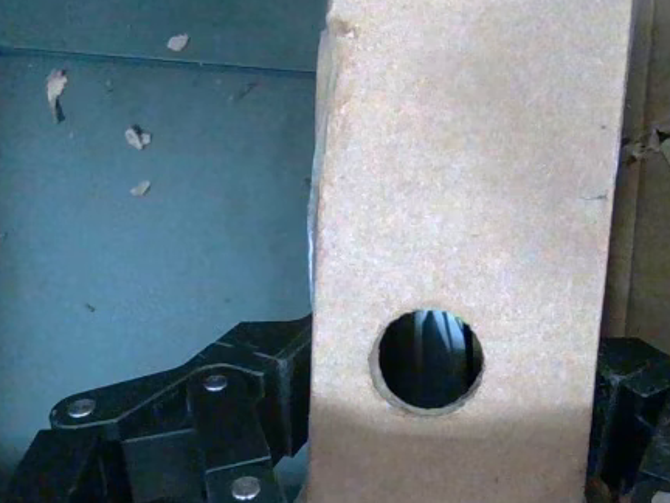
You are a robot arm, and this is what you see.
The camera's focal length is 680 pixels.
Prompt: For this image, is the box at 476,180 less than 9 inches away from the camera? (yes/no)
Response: Yes.

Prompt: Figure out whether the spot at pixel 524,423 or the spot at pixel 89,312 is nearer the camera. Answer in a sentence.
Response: Between the spot at pixel 524,423 and the spot at pixel 89,312, the nearer to the camera turns out to be the spot at pixel 524,423.

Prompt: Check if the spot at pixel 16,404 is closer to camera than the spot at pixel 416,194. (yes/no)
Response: No.

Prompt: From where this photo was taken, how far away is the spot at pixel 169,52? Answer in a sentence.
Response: The spot at pixel 169,52 appears at a camera distance of 9.5 inches.

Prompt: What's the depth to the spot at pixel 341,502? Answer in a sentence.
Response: The spot at pixel 341,502 lies at roughly 4.9 inches from the camera.

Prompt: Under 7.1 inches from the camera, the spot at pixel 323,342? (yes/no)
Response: Yes.

